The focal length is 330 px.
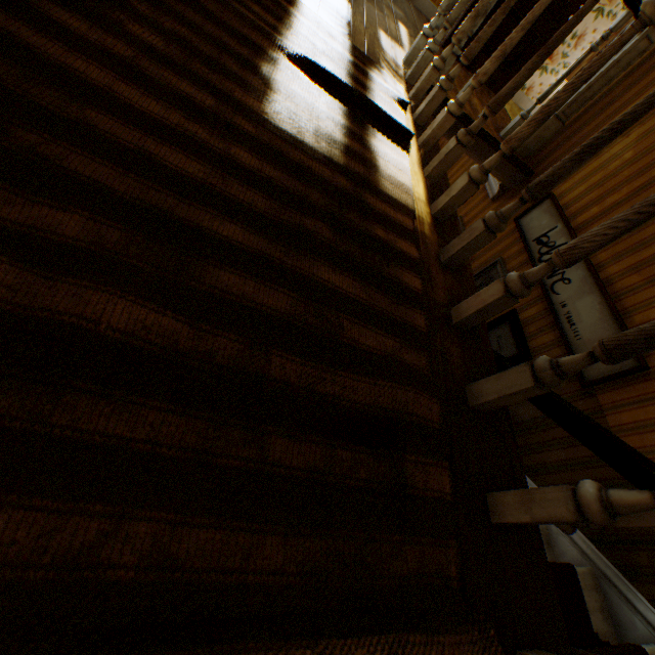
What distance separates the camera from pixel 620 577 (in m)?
2.04

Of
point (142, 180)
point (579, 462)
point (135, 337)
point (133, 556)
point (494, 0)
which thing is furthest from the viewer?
point (494, 0)

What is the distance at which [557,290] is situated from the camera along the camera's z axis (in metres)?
2.96

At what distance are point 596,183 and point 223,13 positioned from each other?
10.9 feet

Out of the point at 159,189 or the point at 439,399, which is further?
the point at 439,399

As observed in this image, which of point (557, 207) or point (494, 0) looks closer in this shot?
point (494, 0)

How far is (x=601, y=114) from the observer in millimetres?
3189

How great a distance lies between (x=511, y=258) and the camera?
3.55m

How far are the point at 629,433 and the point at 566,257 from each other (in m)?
2.03

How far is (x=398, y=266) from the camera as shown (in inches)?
49.3

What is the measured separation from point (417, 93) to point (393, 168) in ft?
4.05

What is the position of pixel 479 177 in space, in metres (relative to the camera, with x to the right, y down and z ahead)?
(0.69, -0.68, 1.49)

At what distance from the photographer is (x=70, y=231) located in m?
0.66

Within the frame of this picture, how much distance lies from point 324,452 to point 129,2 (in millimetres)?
1612

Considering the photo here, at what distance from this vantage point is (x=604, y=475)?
89.4 inches

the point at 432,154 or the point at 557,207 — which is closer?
the point at 432,154

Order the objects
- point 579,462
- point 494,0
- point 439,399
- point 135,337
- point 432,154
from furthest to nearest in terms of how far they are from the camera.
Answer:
1. point 494,0
2. point 579,462
3. point 432,154
4. point 439,399
5. point 135,337

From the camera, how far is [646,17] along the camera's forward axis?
3.43 ft

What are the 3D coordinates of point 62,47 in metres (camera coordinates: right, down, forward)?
(-0.71, -0.75, 0.88)

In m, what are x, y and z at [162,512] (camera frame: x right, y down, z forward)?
(-0.27, 0.30, 0.54)

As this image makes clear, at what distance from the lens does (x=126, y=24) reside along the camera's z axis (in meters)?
1.07

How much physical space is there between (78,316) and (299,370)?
0.44 metres

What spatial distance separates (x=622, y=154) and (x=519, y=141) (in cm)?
247
